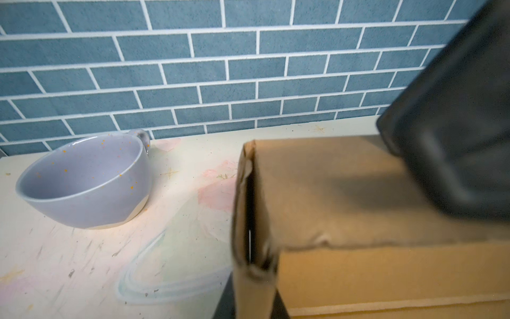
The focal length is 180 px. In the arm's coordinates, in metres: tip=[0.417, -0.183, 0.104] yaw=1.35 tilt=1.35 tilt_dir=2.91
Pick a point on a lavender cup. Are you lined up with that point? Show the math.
Lavender cup: pixel (75, 196)
Where the gripper would land, going straight down: below the image
Gap right in the image ~ -0.165 m
Gap up in the image ~ 0.076 m
Image right, in the arm's axes = (cos(yaw), sin(yaw)) = (cos(1.35), sin(1.35)) = (0.219, 0.976)
Image up, in the arm's axes = (-sin(yaw), cos(yaw)) = (-0.976, 0.219)
Move = gap right * image right + gap up * image up = -0.165 * (0.219, 0.976) + 0.076 * (-0.976, 0.219) = (-0.110, -0.144) m
Target = tip + move = (0.417, -0.183) + (-0.110, -0.144) = (0.307, -0.327) m
Length of the move = sqrt((-0.110)**2 + (-0.144)**2) = 0.181 m
Lined up (within 0.02 m)? 0.181 >= 0.02, so no
